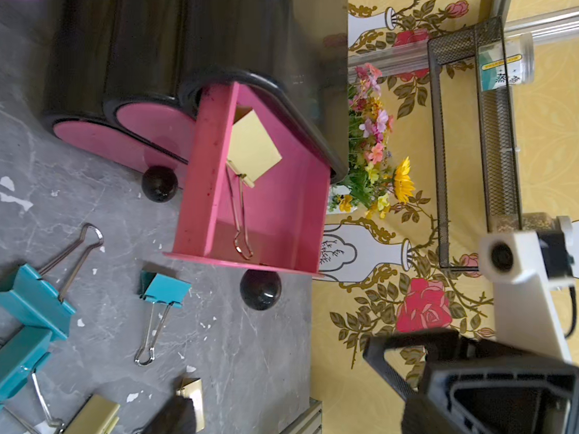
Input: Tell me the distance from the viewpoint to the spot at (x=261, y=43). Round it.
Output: 19 cm
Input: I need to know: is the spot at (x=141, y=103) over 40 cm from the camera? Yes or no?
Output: no
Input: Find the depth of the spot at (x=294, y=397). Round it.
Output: 64 cm
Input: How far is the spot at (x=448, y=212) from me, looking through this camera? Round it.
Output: 73 cm
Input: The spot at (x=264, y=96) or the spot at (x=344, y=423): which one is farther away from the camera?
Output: the spot at (x=344, y=423)
